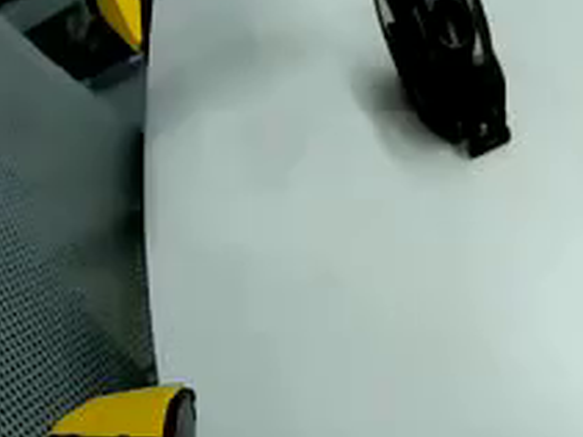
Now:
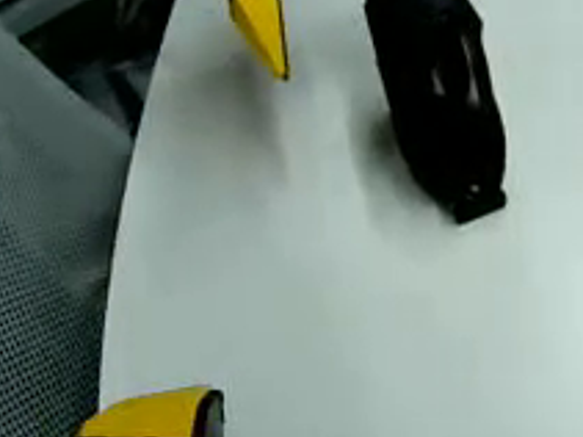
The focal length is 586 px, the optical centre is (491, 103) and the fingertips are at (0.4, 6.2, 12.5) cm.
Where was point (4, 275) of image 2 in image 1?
[35, 256]
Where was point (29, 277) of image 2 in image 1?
[57, 258]
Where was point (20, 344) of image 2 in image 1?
[56, 321]
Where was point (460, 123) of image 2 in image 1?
[465, 73]
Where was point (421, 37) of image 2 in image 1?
[428, 3]
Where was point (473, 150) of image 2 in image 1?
[479, 96]
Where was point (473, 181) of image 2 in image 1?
[482, 120]
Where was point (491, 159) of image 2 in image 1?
[495, 102]
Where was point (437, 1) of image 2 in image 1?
out of view
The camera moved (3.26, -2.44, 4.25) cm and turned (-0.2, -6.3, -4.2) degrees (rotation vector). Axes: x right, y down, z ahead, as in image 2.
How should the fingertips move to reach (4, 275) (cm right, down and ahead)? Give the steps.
In image 1: (35, 256)
Lens distortion: too large to triangulate
Estimated depth ≈ 20.6 cm
Right of the camera ≈ -24.1 cm
Down from the camera ≈ 8.5 cm
From the fingertips = (right, down, depth) − fingertips = (-24.1, 8.5, 20.6) − (0.4, 6.2, 12.5) = (-24.5, 2.3, 8.1) cm
If I closed now, would that point be between the fingertips? no
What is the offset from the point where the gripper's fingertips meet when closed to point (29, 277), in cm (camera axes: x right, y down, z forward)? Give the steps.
In image 1: (57, 258)
Lens distortion: too large to triangulate
Estimated depth ≈ 22.2 cm
Right of the camera ≈ -23.8 cm
Down from the camera ≈ 9.0 cm
From the fingertips = (right, down, depth) − fingertips = (-23.8, 9.0, 22.2) − (0.4, 6.2, 12.5) = (-24.2, 2.8, 9.7) cm
If I closed now, would that point be between the fingertips? no
